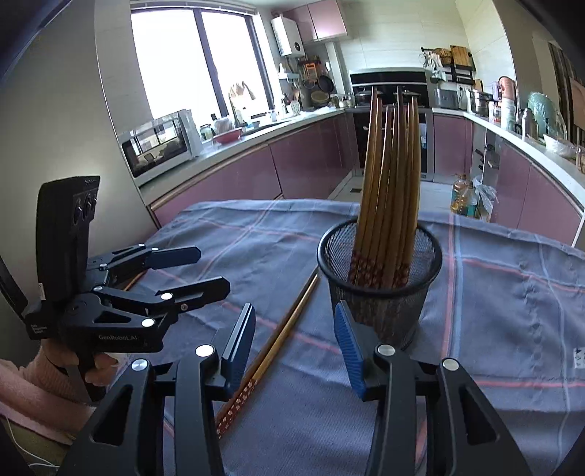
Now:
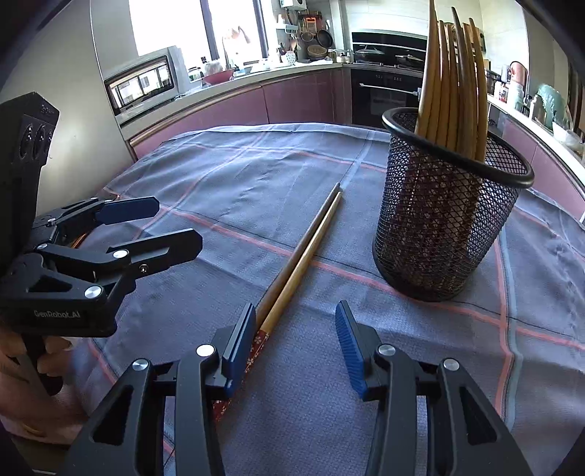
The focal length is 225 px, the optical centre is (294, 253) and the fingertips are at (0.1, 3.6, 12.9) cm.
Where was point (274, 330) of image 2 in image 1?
[262, 378]
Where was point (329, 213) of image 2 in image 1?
[308, 292]
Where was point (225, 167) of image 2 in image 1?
[233, 249]
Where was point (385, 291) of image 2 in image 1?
[338, 354]
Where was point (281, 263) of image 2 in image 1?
[269, 333]
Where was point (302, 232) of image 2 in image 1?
[286, 308]
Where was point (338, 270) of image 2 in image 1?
[307, 339]
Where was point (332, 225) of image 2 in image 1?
[309, 302]
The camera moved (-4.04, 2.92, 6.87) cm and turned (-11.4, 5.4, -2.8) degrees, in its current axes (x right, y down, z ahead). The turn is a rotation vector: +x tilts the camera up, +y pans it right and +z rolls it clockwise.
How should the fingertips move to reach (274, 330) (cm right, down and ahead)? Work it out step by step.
Match in image 1: (262, 378)
Lens distortion: too large to triangulate
Estimated depth ≈ 12.7 cm
Right of the camera ≈ -1.2 cm
Down from the camera ≈ 4.6 cm
Offset = (right, down, depth) - fingertips = (-1.2, 4.6, 12.7) - (0.1, 3.6, 12.9) = (-1.3, 1.0, -0.2) cm
Between the fingers? yes
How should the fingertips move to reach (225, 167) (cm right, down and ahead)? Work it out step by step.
Match in image 1: (233, 249)
Lens distortion: too large to triangulate
Estimated depth ≈ 26.7 cm
Right of the camera ≈ -8.9 cm
Down from the camera ≈ -11.1 cm
Offset = (right, down, depth) - fingertips = (-8.9, -11.1, 26.7) - (0.1, 3.6, 12.9) = (-9.0, -14.7, 13.8) cm
Between the fingers? no
